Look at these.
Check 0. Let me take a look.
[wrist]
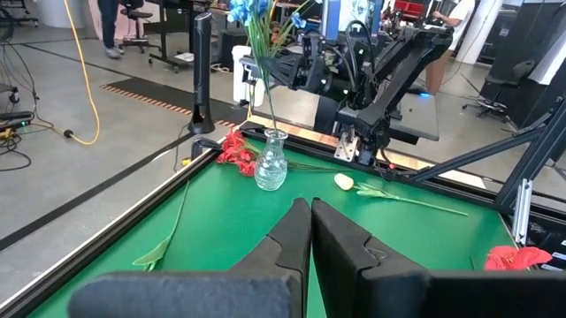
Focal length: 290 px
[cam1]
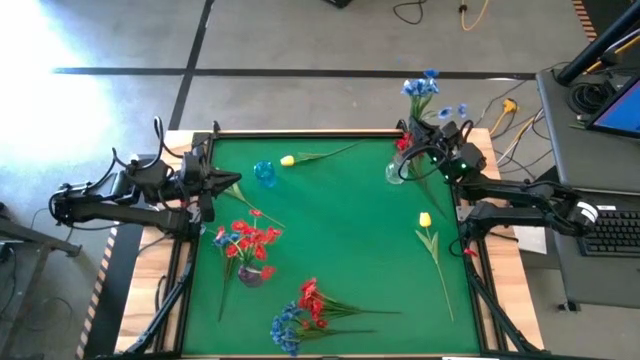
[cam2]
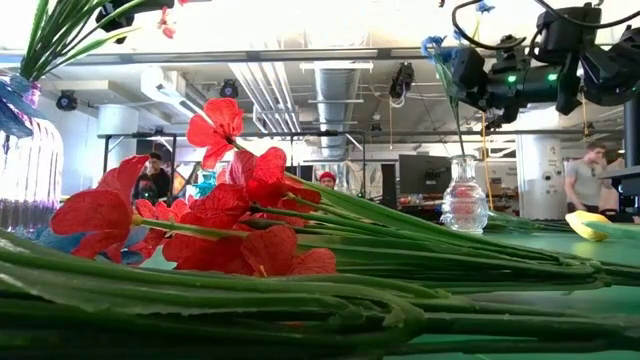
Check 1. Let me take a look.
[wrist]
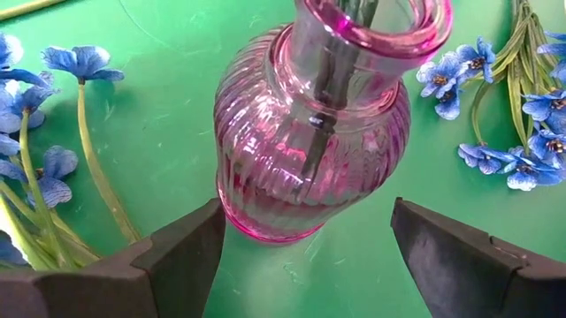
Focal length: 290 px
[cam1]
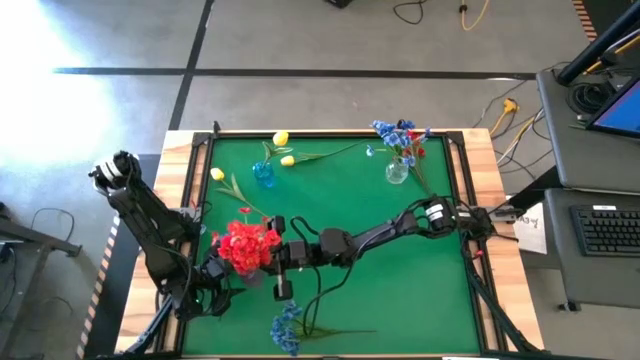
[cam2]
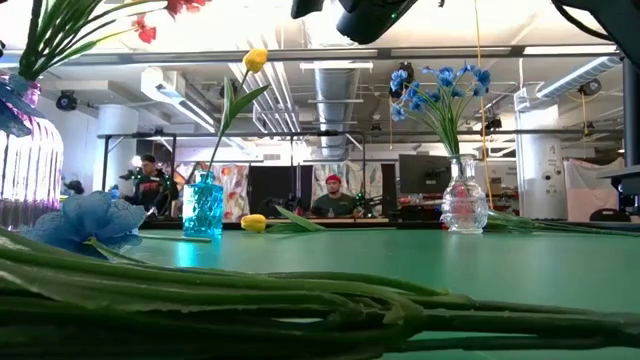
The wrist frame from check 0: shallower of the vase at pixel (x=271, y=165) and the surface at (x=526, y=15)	vase at pixel (x=271, y=165)
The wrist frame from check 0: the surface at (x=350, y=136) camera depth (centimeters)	89
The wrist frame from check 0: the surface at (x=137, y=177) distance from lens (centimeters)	203
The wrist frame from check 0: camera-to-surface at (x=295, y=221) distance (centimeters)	8
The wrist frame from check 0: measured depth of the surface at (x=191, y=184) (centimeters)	64
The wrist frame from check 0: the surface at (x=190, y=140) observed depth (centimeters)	260
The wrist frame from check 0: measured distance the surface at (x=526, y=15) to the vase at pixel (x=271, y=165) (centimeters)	519
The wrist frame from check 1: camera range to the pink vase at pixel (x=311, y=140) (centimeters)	8
